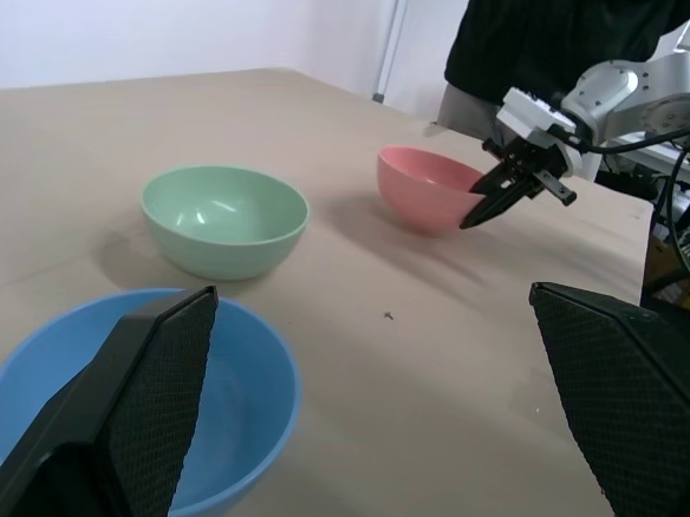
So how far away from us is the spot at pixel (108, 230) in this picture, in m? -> 0.381 meters
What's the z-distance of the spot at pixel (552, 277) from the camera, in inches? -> 18.4 inches
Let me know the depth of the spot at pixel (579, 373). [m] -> 0.086 meters
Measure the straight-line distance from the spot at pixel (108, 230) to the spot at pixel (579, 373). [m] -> 0.383 meters
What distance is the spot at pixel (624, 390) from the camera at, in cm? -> 7.3 centimeters
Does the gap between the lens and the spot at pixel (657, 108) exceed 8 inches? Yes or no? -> yes
